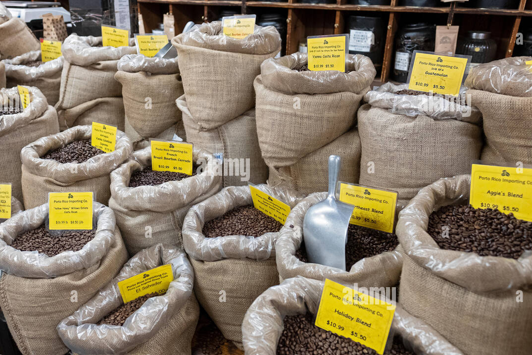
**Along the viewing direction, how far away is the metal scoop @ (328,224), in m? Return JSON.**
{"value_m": 1.307}

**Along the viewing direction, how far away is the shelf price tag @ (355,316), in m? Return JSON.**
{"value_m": 1.125}

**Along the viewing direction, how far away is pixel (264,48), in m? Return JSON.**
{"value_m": 1.648}

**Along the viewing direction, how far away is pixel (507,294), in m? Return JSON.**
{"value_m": 1.014}

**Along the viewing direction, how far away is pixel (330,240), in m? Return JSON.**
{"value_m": 1.291}

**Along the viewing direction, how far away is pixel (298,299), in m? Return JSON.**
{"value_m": 1.170}

